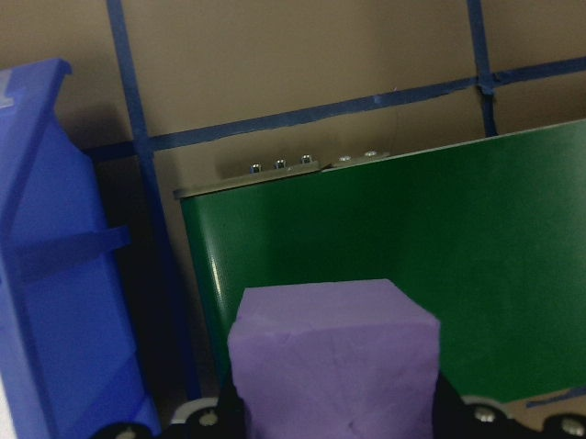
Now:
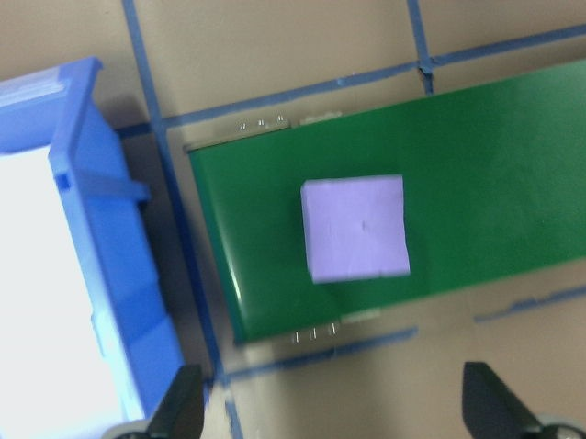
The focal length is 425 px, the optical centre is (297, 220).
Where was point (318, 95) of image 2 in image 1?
[348, 115]
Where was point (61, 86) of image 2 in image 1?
[9, 101]
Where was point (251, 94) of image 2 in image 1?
[263, 110]
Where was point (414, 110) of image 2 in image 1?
[485, 154]
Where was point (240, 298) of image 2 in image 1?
hidden
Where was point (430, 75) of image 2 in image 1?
[490, 97]
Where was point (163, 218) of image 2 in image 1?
[147, 262]
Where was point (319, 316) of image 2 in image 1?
hidden
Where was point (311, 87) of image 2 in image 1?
[341, 105]
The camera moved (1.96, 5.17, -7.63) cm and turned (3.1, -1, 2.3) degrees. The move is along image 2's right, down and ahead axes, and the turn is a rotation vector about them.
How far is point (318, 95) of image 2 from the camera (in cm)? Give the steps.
Same point in image 1: (348, 115)
Lens distortion: small
With the camera's turn undone = (348, 115) rotated by (-3.1, 1, -2.3) degrees = (351, 137)
Shift in y = 137 - 95 = 42 px
Pixels from centre = 137 - 220 = -83 px
Depth = (focal length · move down - pixels from centre · move ahead) / shift = (425 · 5.17 - (-83) · (-7.63)) / 42 = (2197.25 - 633.29) / 42 = 1563.96 / 42 = 37.2 cm
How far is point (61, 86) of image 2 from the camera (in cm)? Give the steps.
Same point in image 1: (9, 101)
Lens distortion: small
With the camera's turn undone = (9, 101) rotated by (-3.1, 1, -2.3) degrees = (19, 138)
Shift in y = 138 - 86 = 52 px
Pixels from centre = 138 - 220 = -82 px
Depth = (focal length · move down - pixels from centre · move ahead) / shift = (425 · 5.17 - (-82) · (-7.63)) / 52 = (2197.25 - 625.66) / 52 = 1571.59 / 52 = 30.2 cm
